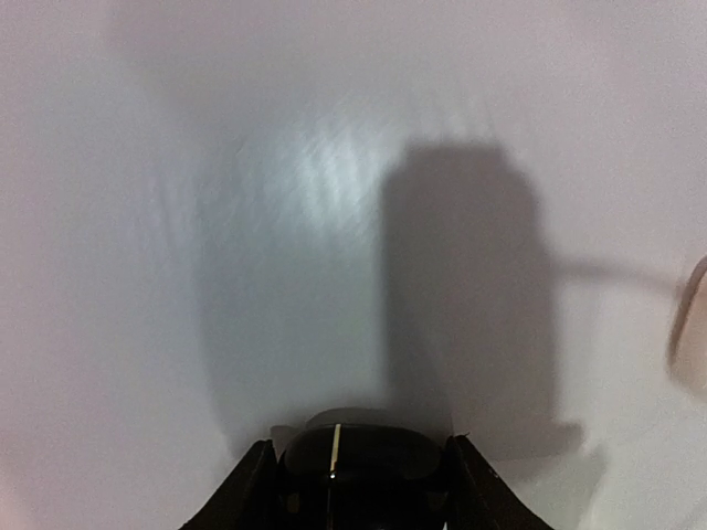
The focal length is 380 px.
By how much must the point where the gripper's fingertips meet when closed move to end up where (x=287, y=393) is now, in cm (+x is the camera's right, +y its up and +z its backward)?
(-1.9, 1.8, -0.3)

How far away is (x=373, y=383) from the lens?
3.65 inches

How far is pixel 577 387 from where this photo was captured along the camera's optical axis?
87 millimetres

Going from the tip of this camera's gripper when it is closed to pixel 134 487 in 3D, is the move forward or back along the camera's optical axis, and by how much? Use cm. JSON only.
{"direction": "forward", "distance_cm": 1.8}

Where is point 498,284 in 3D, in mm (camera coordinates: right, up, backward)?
(34, -5, -86)

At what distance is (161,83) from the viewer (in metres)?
0.09

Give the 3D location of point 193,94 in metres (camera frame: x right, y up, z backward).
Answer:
(-0.043, 0.045, -0.087)

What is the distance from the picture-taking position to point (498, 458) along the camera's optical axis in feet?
0.30

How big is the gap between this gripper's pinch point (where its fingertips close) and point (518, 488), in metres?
0.05

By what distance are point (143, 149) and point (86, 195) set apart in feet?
0.09

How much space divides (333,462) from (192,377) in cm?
4.9

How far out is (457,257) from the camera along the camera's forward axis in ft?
0.28

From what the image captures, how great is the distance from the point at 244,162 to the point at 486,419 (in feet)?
0.30

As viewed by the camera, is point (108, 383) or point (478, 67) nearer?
point (478, 67)

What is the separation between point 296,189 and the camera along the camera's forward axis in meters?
0.09

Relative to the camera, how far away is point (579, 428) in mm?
89

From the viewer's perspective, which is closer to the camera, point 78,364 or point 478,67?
point 478,67

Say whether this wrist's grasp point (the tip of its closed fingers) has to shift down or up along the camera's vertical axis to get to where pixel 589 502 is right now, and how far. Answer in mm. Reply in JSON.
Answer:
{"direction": "down", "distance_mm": 28}

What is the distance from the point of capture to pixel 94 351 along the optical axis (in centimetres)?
10.2

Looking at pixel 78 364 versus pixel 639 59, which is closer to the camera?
pixel 639 59

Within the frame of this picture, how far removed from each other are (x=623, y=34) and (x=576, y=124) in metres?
0.04

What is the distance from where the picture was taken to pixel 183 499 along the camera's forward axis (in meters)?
0.11

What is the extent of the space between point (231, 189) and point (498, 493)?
0.09 m

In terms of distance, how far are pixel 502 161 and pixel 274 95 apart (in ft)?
0.19

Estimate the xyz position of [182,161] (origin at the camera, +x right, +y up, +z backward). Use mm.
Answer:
(-45, 27, -90)
